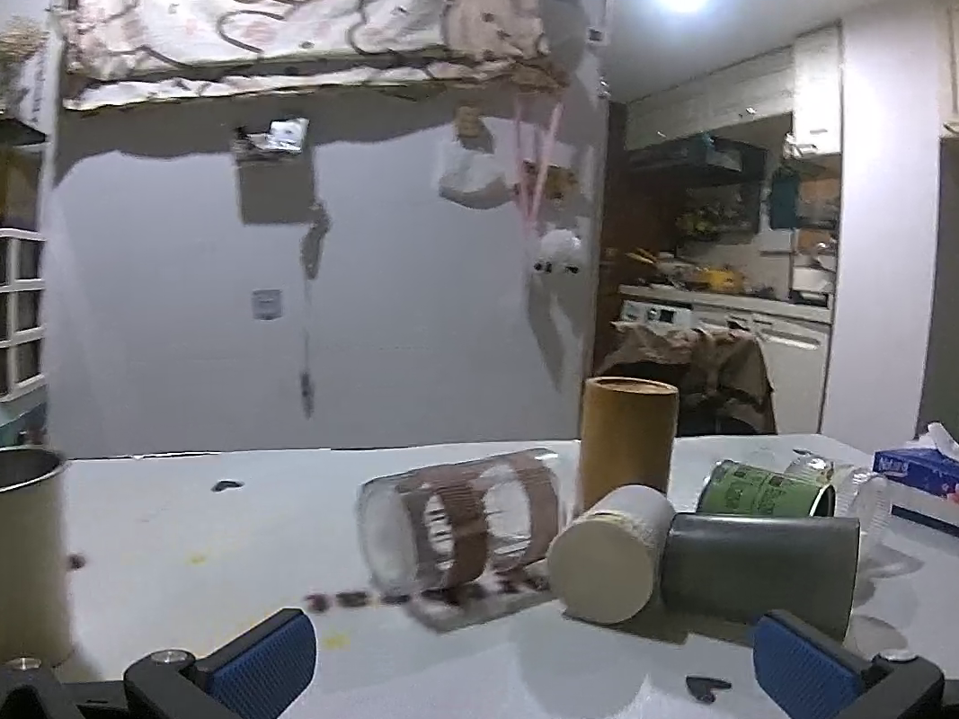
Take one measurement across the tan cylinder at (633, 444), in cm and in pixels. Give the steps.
True span ~ 6.8 cm
Opposite edges: (581, 442), (672, 446)
Span in the image = sqrt((672 - 581)**2 + (446 - 442)**2) = 91 px
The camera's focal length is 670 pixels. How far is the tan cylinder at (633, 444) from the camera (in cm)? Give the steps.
Distance from the camera = focal length * true span / span in the image = 670 * 6.8 / 91 = 50.1 cm
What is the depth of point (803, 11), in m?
1.855
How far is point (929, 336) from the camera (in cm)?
173.6
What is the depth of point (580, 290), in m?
1.423
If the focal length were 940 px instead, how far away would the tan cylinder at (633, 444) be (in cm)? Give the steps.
Distance from the camera = focal length * true span / span in the image = 940 * 6.8 / 91 = 70.2 cm
